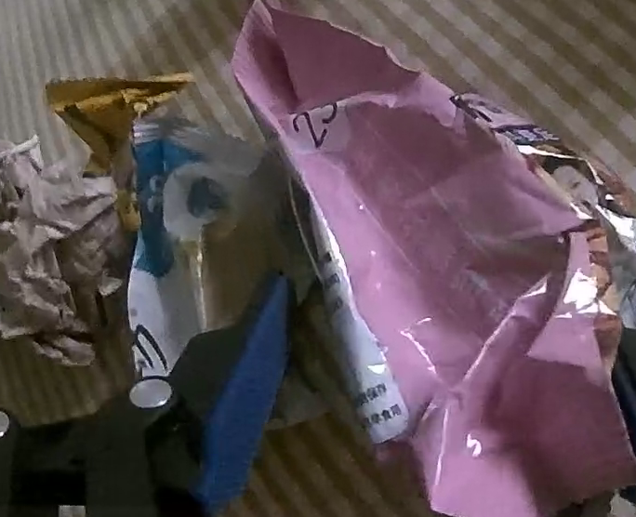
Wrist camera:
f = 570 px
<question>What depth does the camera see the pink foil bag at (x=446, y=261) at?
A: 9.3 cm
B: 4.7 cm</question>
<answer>A</answer>
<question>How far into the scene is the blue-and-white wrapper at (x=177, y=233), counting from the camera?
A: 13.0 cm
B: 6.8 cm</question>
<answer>A</answer>
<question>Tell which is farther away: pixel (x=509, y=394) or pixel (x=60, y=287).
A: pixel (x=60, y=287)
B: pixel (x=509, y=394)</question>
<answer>A</answer>
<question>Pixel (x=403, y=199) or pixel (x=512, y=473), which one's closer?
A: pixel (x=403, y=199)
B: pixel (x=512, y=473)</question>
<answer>B</answer>
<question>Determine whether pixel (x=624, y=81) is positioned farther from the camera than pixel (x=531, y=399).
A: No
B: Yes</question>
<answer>B</answer>
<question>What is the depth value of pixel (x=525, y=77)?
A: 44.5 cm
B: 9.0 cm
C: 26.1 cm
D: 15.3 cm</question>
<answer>D</answer>
